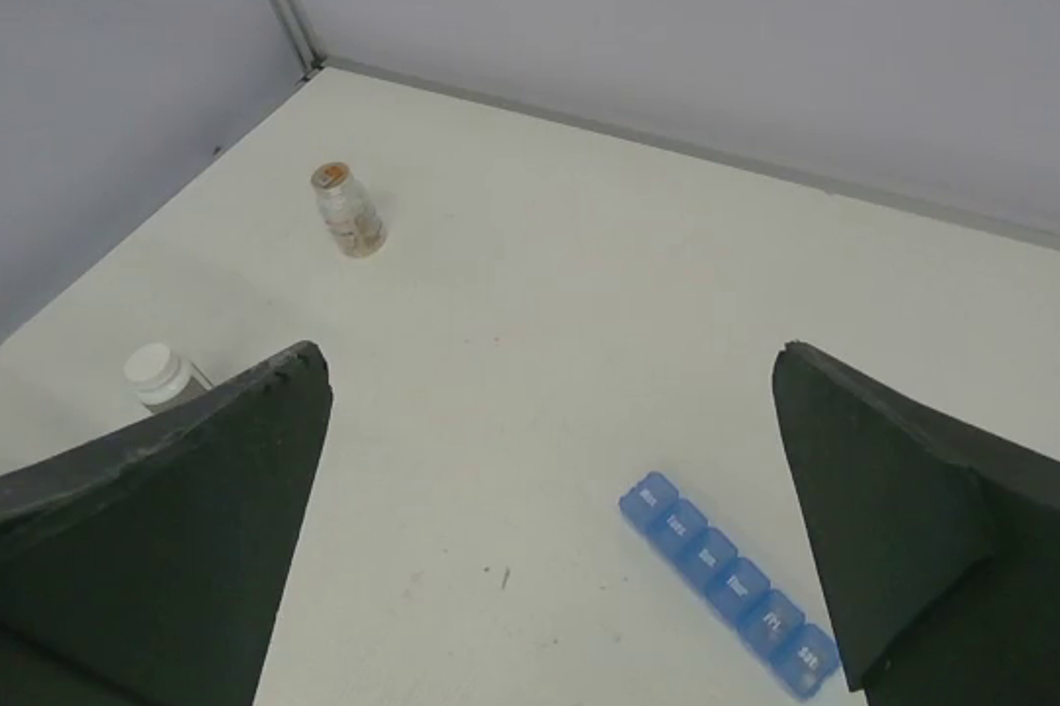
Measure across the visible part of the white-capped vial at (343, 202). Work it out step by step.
Real size: about 10.2 cm
Edges: (324, 164), (369, 254)
Size in the image = sqrt((369 - 324)^2 + (254 - 164)^2) = 101 px
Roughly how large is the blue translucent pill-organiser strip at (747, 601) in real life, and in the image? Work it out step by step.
Real size: about 16.8 cm
Edges: (633, 487), (824, 678)
Size in the image = sqrt((824 - 633)^2 + (678 - 487)^2) = 270 px
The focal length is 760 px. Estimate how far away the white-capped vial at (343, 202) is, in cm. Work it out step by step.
Depth = focal length * real size / size in the image = 760 * 10.2 / 101 = 76.8 cm
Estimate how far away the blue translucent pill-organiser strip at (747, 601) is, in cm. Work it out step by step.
Depth = focal length * real size / size in the image = 760 * 16.8 / 270 = 47.3 cm
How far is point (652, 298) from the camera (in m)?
0.691
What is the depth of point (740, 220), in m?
0.738
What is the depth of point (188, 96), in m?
0.978
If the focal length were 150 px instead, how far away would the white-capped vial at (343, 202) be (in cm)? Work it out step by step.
Depth = focal length * real size / size in the image = 150 * 10.2 / 101 = 15.1 cm
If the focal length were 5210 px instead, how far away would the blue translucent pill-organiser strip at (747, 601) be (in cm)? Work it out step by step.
Depth = focal length * real size / size in the image = 5210 * 16.8 / 270 = 324.2 cm
